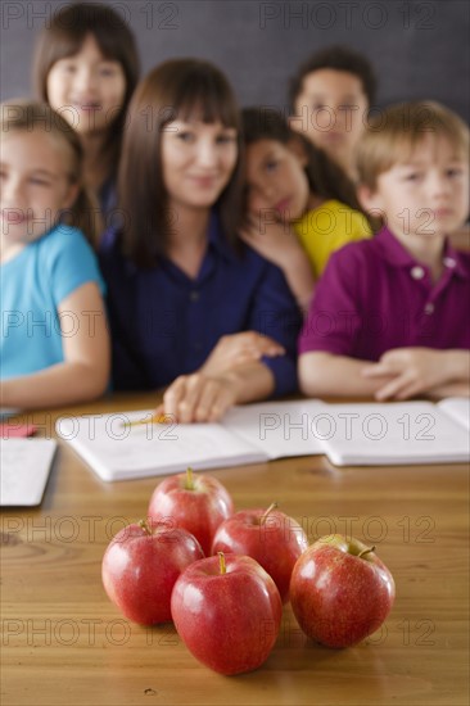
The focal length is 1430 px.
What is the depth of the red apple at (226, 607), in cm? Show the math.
Opposite edges: (226, 553), (226, 675)
True span ≈ 9.0 cm
Apparent span = 675 − 553 = 122 px
Depth = focal length × true span / apparent span = 1430 × 9.0 / 122 = 105.5 cm
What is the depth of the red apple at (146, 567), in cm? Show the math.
Opposite edges: (182, 529), (133, 622)
True span ≈ 8.2 cm
Apparent span = √((182 − 133)² + (622 − 529)²) = 105 px
Depth = focal length × true span / apparent span = 1430 × 8.2 / 105 = 111.7 cm
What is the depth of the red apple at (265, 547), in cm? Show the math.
Opposite edges: (216, 530), (290, 579)
True span ≈ 7.1 cm
Apparent span = √((290 − 216)² + (579 − 530)²) = 89 px
Depth = focal length × true span / apparent span = 1430 × 7.1 / 89 = 114.1 cm
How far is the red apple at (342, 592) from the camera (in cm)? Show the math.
Opposite edges: (341, 535), (341, 648)
True span ≈ 8.6 cm
Apparent span = 648 − 535 = 113 px
Depth = focal length × true span / apparent span = 1430 × 8.6 / 113 = 108.8 cm
